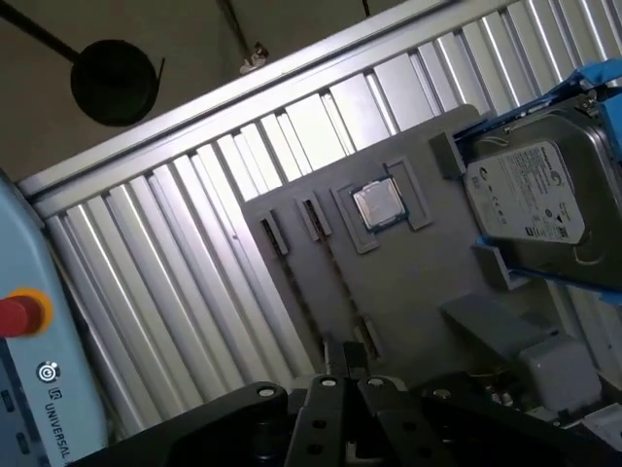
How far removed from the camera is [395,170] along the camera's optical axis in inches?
11.86

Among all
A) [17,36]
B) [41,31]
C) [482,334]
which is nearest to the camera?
[482,334]

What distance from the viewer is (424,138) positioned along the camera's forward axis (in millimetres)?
307

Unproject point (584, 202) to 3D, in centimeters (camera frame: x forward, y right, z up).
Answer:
(18.7, 13.4, 1.7)

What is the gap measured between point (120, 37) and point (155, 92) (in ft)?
0.633

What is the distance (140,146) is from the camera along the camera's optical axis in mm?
315

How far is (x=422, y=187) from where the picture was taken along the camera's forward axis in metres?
0.309

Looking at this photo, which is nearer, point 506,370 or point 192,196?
point 506,370

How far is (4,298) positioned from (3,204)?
2.76 inches

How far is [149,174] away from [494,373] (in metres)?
0.313

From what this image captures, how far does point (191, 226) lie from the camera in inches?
12.51

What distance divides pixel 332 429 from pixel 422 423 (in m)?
0.021

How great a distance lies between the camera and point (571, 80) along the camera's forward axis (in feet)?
0.540

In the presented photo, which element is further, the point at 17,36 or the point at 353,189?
the point at 17,36

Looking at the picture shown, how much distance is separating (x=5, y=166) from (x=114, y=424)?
1155 millimetres

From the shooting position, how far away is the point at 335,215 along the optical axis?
308 millimetres

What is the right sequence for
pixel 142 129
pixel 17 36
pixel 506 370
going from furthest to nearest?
pixel 17 36, pixel 142 129, pixel 506 370

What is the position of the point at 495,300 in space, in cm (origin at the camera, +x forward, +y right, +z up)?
(31.9, 15.3, -5.2)

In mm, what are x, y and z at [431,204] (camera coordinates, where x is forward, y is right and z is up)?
(311, 97, 27)

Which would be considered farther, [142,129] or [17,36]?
[17,36]

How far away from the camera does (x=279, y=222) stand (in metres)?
0.311

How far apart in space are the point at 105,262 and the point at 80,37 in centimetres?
111.5

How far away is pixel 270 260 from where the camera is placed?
0.313m
